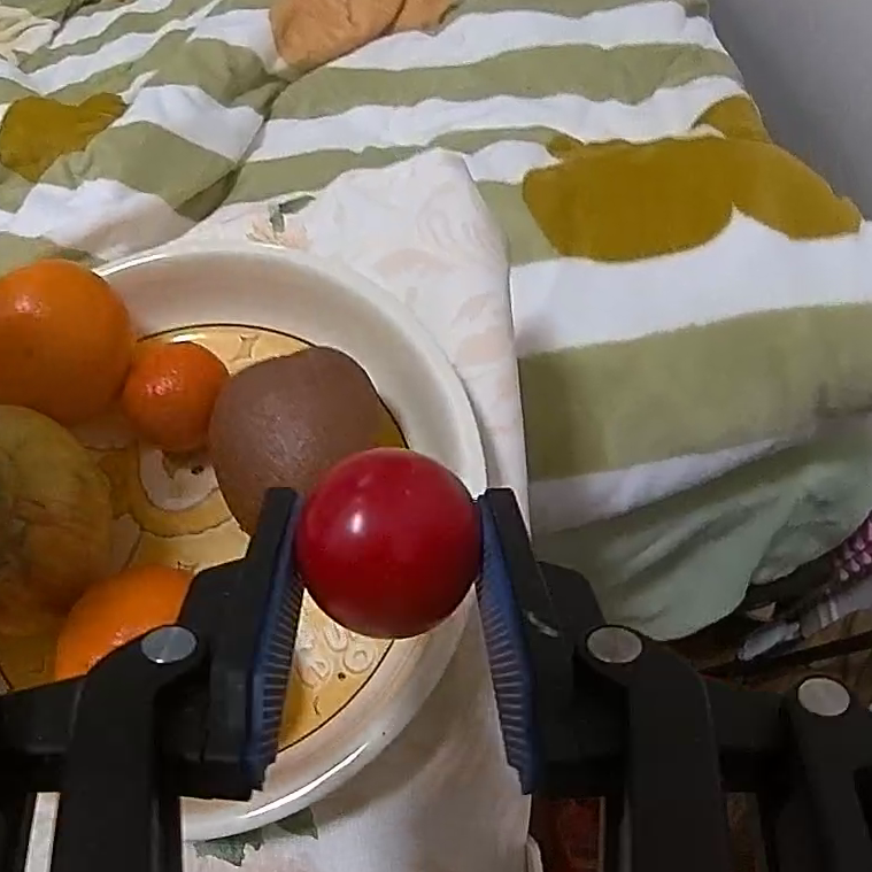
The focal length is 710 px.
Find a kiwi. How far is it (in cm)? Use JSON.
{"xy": [290, 418], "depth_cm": 19.4}
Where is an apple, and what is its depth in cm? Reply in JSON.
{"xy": [385, 542], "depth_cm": 10.0}
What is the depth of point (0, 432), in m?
0.179
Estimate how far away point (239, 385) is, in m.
0.206
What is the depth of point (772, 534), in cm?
46.1
